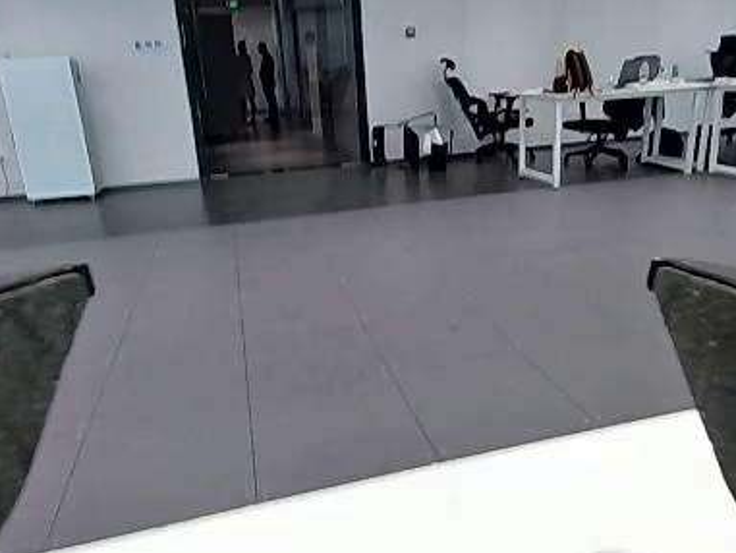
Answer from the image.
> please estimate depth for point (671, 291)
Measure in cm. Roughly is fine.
9
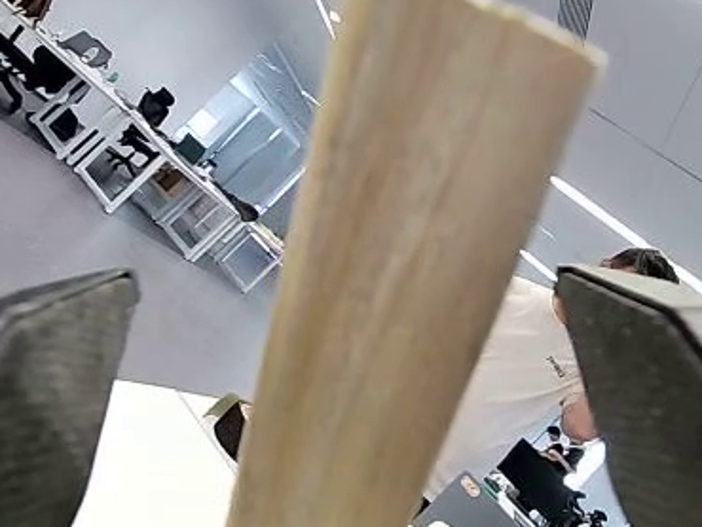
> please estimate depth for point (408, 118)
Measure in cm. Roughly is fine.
7
